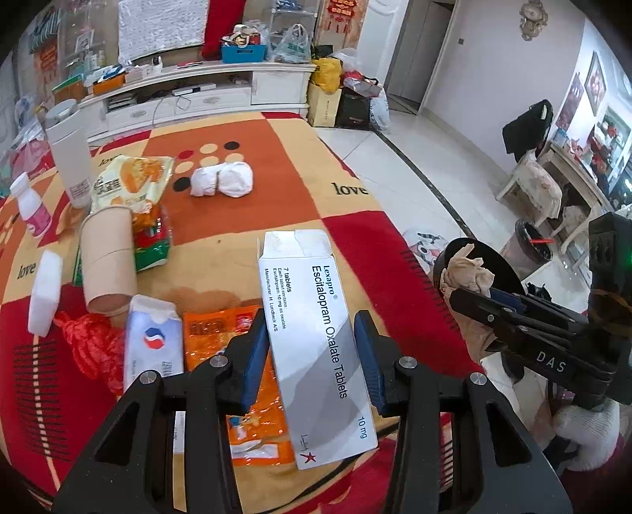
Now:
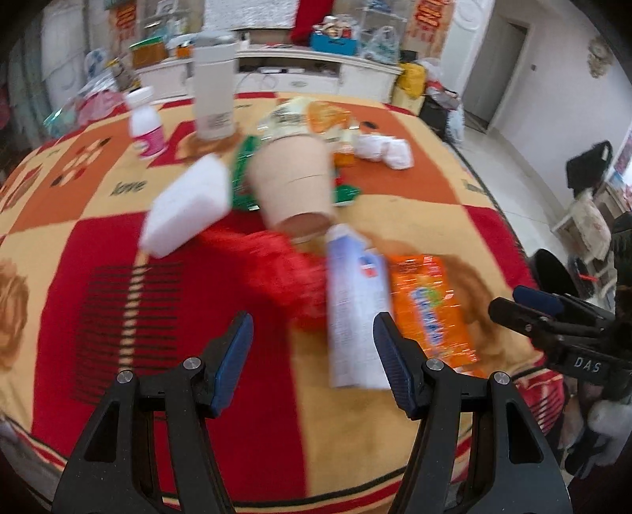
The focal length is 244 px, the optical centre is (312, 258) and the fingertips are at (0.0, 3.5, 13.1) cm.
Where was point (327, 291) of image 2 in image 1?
[123, 365]
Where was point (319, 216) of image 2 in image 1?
[112, 295]
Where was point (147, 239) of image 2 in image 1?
[29, 324]
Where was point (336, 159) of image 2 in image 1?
[140, 222]
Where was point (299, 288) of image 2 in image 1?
[98, 367]
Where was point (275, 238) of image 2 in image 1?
[79, 325]
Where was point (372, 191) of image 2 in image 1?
[200, 234]
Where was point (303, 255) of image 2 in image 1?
[101, 336]
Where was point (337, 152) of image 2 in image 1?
[141, 213]
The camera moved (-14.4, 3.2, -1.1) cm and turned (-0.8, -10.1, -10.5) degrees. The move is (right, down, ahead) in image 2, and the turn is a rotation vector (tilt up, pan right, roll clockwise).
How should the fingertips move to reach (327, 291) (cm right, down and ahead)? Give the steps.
Match in image 1: (123, 365)
Lens distortion: too large to triangulate
Depth ≈ 16.5 cm
Right of the camera = (x − centre x) × depth / focal length = (327 − 312) × 16.5 / 244 = 1.0 cm
Down from the camera = (y − centre y) × depth / focal length = (291 − 258) × 16.5 / 244 = 2.2 cm
From the fingertips = (right, down, depth) − fingertips = (1.0, 2.2, 16.5) − (0.0, 3.5, 13.1) = (1.0, -1.3, 3.4) cm
Between the fingers? no
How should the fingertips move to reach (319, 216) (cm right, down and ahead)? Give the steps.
Match in image 1: (112, 295)
Lens distortion: too large to triangulate
Depth ≈ 18.4 cm
Right of the camera = (x − centre x) × depth / focal length = (319 − 312) × 18.4 / 244 = 0.5 cm
Down from the camera = (y − centre y) × depth / focal length = (216 − 258) × 18.4 / 244 = -3.2 cm
From the fingertips = (right, down, depth) − fingertips = (0.5, -3.2, 18.4) − (0.0, 3.5, 13.1) = (0.5, -6.7, 5.3) cm
Between the fingers? no
